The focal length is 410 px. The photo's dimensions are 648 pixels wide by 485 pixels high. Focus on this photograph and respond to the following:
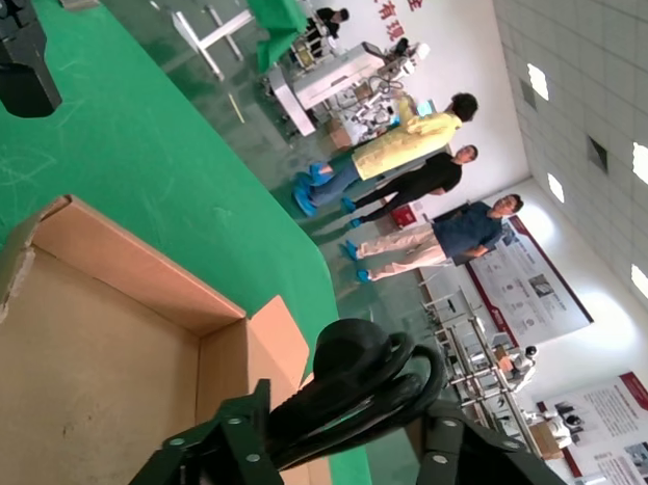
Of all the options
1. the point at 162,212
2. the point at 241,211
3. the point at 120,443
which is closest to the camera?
the point at 120,443

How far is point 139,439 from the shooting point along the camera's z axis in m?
0.27

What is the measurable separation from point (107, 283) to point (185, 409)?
11.5 cm

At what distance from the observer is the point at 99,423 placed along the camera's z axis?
25.3 centimetres

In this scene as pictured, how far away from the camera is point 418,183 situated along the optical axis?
3730 millimetres

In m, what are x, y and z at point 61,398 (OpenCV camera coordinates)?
(-0.156, 0.093, 0.240)

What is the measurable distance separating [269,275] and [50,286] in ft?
1.05

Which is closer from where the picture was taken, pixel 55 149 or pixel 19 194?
pixel 19 194

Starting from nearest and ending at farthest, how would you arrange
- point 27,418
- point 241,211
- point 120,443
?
point 27,418 < point 120,443 < point 241,211

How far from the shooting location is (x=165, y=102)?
54.2cm

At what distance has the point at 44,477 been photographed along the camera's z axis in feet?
0.70

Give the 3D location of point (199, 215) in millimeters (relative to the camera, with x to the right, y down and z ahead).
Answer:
(-147, -32, 481)

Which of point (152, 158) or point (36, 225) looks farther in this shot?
point (152, 158)

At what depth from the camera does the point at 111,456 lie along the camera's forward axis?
0.819ft

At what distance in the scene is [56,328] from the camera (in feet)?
0.84

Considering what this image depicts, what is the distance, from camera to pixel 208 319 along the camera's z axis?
14.02 inches

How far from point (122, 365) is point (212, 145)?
15.47 inches

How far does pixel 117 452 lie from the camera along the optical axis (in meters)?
0.25

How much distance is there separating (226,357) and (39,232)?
0.555 ft

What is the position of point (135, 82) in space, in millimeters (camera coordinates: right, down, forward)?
(-232, -198, 501)

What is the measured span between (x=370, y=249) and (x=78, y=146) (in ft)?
10.61

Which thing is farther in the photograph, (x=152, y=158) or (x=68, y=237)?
(x=152, y=158)

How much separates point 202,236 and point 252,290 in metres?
0.09
